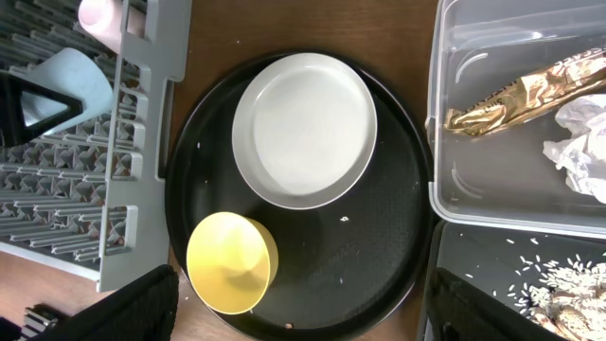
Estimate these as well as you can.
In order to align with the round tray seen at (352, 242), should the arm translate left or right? Right
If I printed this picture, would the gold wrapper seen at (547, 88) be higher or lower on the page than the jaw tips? Higher
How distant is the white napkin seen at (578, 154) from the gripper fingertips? 26.8 cm
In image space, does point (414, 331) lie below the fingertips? Yes
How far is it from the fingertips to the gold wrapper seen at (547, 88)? 30.3 cm
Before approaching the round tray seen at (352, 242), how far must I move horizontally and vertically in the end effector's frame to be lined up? 5.9 cm right and 15.4 cm down
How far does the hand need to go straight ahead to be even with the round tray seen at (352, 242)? 21.8 cm
